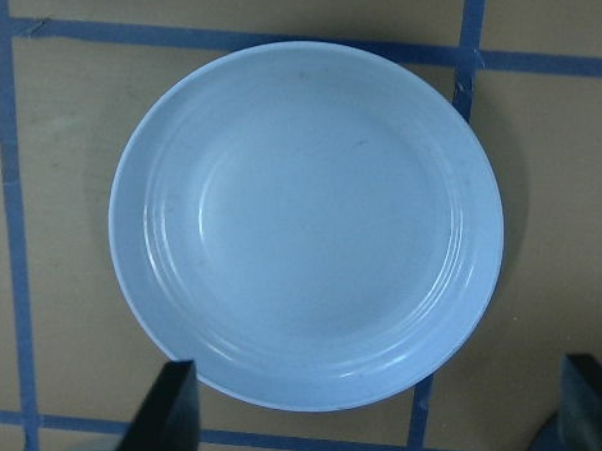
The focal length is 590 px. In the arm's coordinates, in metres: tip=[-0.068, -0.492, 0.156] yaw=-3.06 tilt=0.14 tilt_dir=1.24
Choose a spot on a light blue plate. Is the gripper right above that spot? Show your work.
Light blue plate: at (307, 207)
Going straight down, the gripper lands at: (370, 202)
Offset right in the picture ~ -0.034 m
Offset up in the picture ~ -0.003 m
Picture right, in the arm's axes = (cos(yaw), sin(yaw)) = (cos(-3.06), sin(-3.06)) = (-0.997, -0.082)
Picture up, in the arm's axes = (-sin(yaw), cos(yaw)) = (0.082, -0.997)
Move = offset right * picture right + offset up * picture up = -0.034 * (-0.997, -0.082) + (-0.003) * (0.082, -0.997) = (0.034, 0.006) m
Target = tip + move = (-0.068, -0.492) + (0.034, 0.006) = (-0.034, -0.486) m
Length of the move = sqrt(0.034**2 + 0.006**2) = 0.035 m
Lined up (within 0.02 m)? 0.035 >= 0.02, so no
